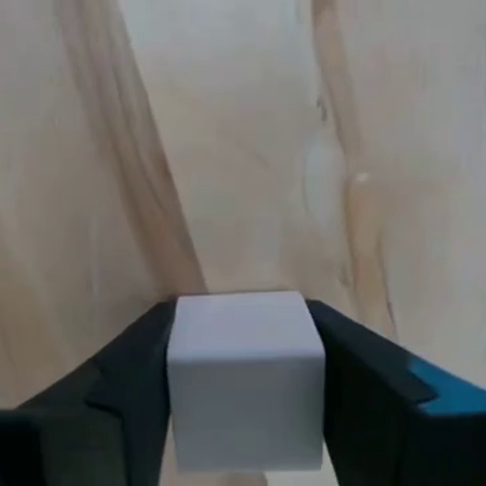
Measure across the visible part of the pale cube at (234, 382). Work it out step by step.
Actual size ≈ 3.0 cm
Edge pixels: (168, 382), (324, 382)
Size in pixels = 324 − 168 = 156 px
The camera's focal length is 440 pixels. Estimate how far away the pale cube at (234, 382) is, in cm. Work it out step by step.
Distance from the camera = focal length × actual size / size in pixels = 440 × 3.0 / 156 = 8.5 cm
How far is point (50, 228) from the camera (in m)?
0.107
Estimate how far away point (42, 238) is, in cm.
10.8
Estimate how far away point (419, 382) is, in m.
0.065
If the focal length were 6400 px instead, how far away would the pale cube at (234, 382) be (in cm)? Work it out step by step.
Distance from the camera = focal length × actual size / size in pixels = 6400 × 3.0 / 156 = 123.1 cm
